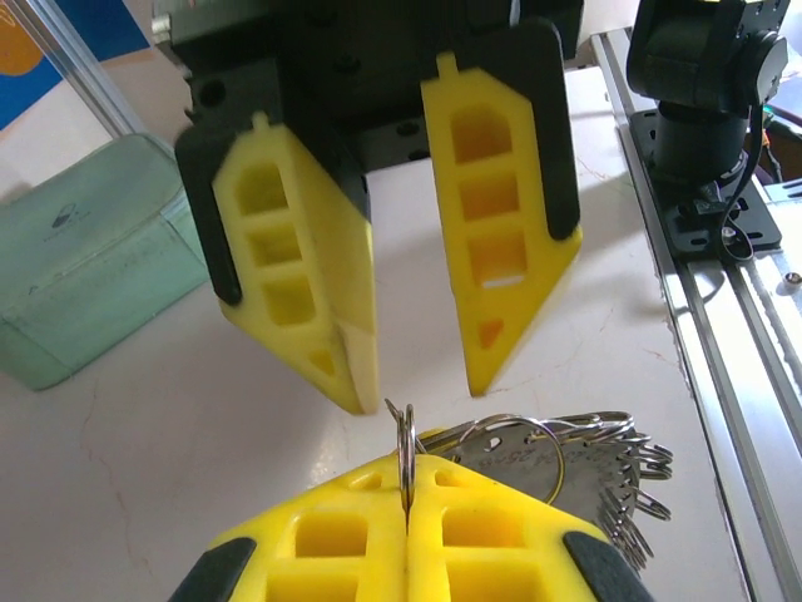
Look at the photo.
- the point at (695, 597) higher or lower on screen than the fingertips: lower
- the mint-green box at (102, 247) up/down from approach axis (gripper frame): down: 7.6 cm
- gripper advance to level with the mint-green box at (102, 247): 34.6 cm
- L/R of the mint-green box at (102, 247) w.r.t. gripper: left
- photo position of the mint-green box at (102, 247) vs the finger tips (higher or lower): higher
